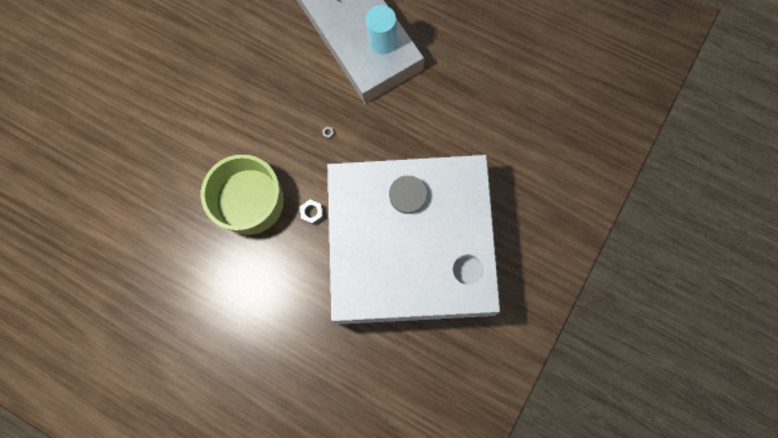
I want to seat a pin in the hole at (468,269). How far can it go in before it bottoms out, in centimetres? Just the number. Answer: 1.2
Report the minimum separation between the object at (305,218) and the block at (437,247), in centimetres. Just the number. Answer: 1.1
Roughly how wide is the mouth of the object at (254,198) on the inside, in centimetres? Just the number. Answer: 6.2
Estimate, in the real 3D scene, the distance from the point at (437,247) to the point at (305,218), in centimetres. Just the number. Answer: 12.8
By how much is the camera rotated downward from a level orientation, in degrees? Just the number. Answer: 77
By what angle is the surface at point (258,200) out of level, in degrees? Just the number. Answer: 0
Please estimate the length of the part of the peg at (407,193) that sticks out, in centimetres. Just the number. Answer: 0.8
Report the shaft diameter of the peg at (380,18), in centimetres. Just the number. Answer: 2.7
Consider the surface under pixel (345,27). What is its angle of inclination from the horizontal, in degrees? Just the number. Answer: 0
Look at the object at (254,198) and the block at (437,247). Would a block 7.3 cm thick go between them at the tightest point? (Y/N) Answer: N
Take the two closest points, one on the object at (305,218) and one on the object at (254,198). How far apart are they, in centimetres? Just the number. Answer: 1.7
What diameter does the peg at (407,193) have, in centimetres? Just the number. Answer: 3.2
